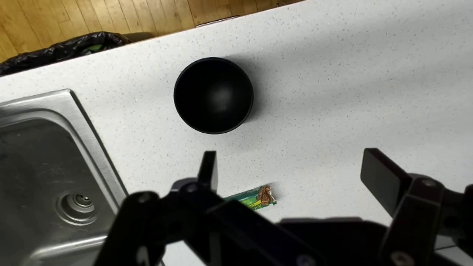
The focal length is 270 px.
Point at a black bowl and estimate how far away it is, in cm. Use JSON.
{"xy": [213, 95], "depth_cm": 46.9}
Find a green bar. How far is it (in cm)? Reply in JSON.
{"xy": [253, 198], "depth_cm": 55.8}
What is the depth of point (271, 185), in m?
0.559
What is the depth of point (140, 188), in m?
0.544
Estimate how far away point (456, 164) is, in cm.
55.8
